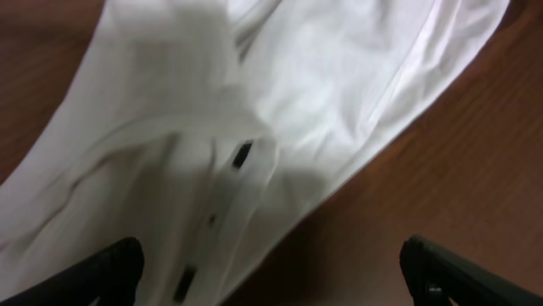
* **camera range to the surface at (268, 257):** 13.2 cm
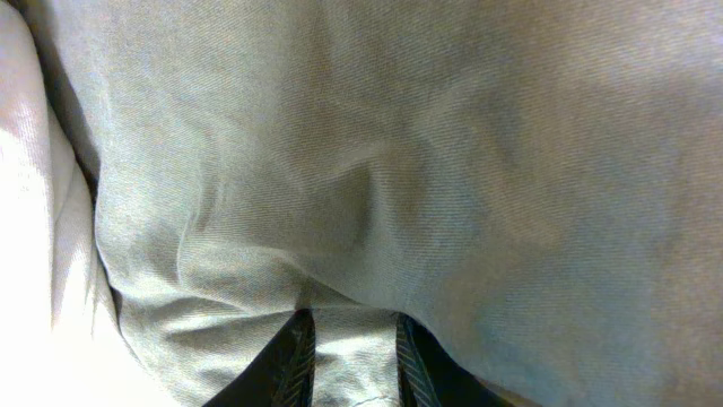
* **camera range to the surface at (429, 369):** 6.6 cm
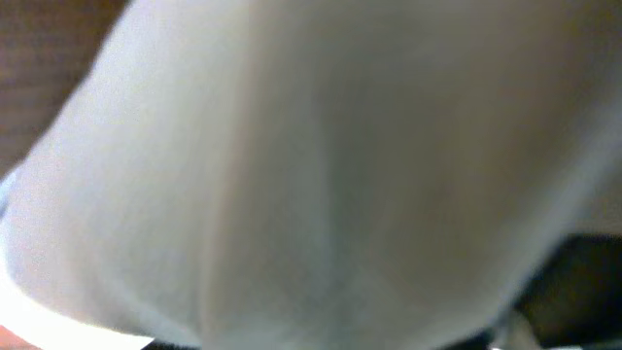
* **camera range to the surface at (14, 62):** 5.8 cm
